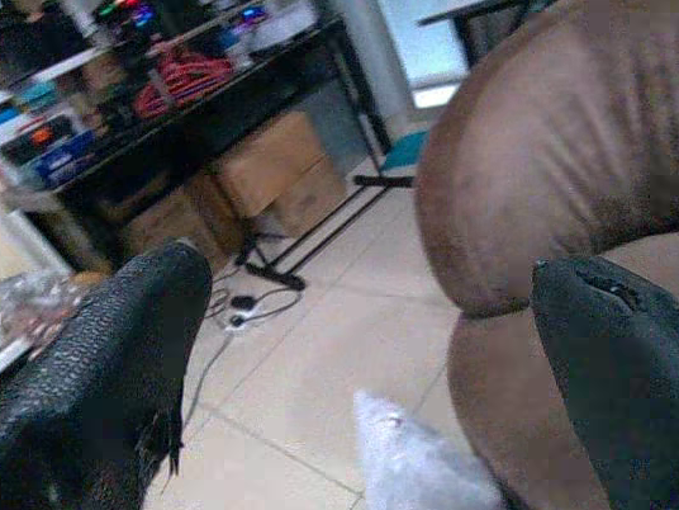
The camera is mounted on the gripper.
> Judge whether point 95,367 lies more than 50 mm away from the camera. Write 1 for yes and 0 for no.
1
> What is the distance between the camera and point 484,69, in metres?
It's roughly 0.802 m from the lens.
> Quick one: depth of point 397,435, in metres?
Depth: 0.694 m.
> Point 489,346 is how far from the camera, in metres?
Somewhere near 0.744 m.
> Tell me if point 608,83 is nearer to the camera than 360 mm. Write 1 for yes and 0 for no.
0
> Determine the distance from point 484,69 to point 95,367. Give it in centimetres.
84.0 cm
